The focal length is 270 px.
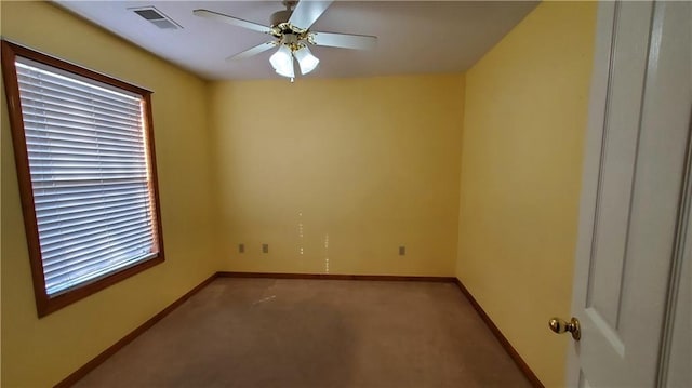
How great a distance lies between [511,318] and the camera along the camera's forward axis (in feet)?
6.66

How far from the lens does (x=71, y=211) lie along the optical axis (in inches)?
70.4

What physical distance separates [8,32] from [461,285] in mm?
4005

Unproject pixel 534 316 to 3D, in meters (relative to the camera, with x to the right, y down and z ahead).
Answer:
(1.23, 0.80, 1.76)

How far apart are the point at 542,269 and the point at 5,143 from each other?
314 centimetres

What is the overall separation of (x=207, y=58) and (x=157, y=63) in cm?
43

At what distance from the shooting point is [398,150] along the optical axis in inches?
123

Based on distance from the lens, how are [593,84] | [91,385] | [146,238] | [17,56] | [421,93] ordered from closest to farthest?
1. [593,84]
2. [17,56]
3. [91,385]
4. [146,238]
5. [421,93]

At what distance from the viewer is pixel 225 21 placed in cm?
142

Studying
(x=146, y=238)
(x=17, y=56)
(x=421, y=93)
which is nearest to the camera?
(x=17, y=56)

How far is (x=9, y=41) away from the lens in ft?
4.74

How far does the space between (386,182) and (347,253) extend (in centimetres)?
100

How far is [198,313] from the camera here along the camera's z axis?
8.58 feet

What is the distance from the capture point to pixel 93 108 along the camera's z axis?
76.1 inches

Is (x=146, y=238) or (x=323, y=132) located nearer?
(x=146, y=238)

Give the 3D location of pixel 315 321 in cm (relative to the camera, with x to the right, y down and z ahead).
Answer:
(-28, 117, 247)

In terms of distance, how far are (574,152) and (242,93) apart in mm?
3146

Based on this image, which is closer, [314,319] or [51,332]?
[51,332]

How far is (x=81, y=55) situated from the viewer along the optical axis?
1.82m

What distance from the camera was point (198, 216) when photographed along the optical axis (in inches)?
121

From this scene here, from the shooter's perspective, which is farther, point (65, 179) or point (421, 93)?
point (421, 93)

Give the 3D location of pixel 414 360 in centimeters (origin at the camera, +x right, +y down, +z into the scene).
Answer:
(50, 122, 197)

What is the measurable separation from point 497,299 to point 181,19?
125 inches
